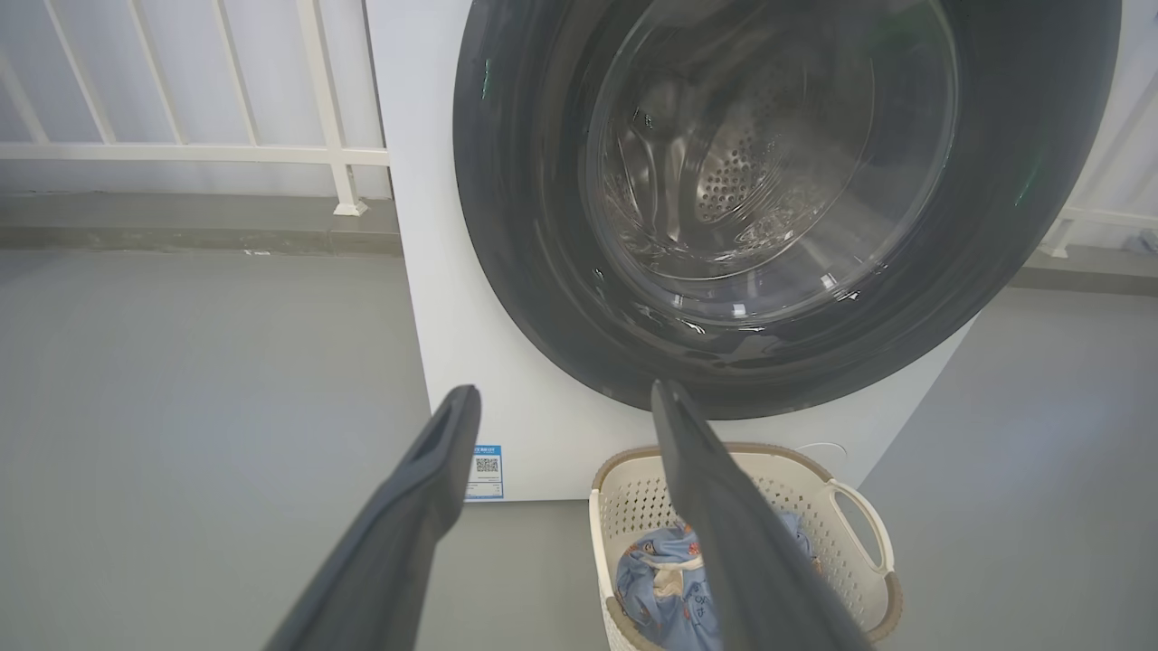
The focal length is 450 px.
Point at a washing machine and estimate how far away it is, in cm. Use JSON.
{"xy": [734, 188], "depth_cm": 41.3}
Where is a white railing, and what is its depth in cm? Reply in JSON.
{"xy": [183, 152], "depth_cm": 93.8}
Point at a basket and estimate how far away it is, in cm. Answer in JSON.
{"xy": [629, 507], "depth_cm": 55.1}
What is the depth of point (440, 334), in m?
0.422
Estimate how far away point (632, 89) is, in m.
0.337
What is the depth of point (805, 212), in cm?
42.6
